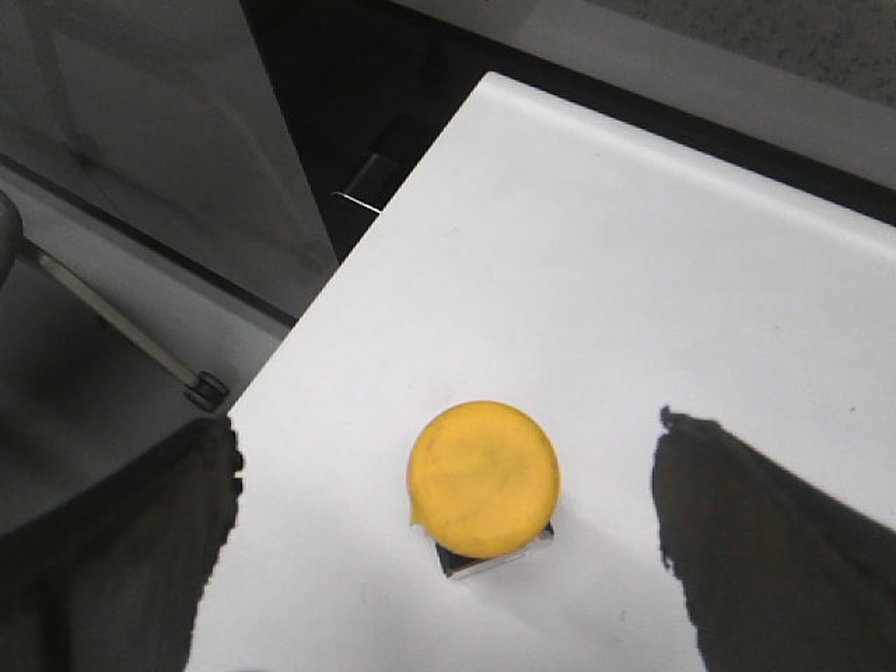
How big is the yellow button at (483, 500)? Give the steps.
True span ≈ 3.8 cm
Edges: (483, 401), (483, 557)
Span in the image = 557 - 401 = 156 px
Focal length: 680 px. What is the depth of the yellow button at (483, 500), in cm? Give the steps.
Depth = focal length * true span / span in the image = 680 * 3.8 / 156 = 16.6 cm
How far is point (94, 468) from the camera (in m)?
1.00
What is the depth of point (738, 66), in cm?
26.2
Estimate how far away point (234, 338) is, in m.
1.09
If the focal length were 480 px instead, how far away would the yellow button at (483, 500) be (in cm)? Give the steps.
Depth = focal length * true span / span in the image = 480 * 3.8 / 156 = 11.7 cm
